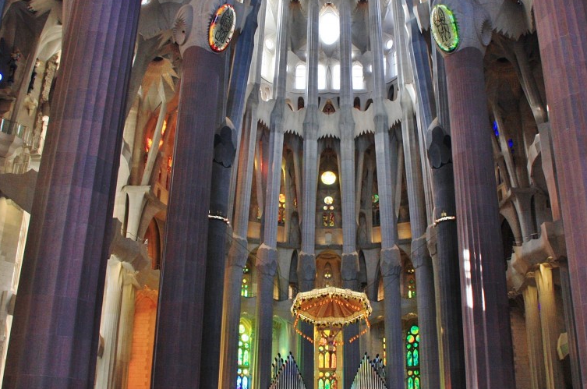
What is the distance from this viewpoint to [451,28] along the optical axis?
52.3 ft

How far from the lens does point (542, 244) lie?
19691mm

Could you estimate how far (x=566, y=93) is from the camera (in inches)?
374

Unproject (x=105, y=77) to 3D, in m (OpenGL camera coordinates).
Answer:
(-3.08, 1.92, -10.71)

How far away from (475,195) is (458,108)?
2301 mm

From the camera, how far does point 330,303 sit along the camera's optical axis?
2251 cm

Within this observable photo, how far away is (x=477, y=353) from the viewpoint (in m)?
13.4

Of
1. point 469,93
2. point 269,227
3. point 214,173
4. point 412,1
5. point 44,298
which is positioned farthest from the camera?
point 269,227

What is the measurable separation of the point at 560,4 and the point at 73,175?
25.9 ft

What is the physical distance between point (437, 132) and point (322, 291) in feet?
21.7

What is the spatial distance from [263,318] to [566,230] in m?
20.1

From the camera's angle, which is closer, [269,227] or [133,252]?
[133,252]

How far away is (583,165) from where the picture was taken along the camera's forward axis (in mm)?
9083

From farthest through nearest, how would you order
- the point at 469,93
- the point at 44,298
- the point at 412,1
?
1. the point at 412,1
2. the point at 469,93
3. the point at 44,298

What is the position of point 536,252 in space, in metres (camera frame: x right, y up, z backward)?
(7.68, -1.84, -20.64)

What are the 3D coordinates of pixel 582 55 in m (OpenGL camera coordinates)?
(4.29, 2.06, -9.57)

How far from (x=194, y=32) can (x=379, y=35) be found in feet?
52.1

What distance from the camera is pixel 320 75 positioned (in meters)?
35.2

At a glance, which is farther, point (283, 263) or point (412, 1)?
point (283, 263)

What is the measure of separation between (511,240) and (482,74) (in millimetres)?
13711

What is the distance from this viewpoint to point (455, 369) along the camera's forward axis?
1812 centimetres

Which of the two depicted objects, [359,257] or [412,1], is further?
[359,257]

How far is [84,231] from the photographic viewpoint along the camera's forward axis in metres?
9.82
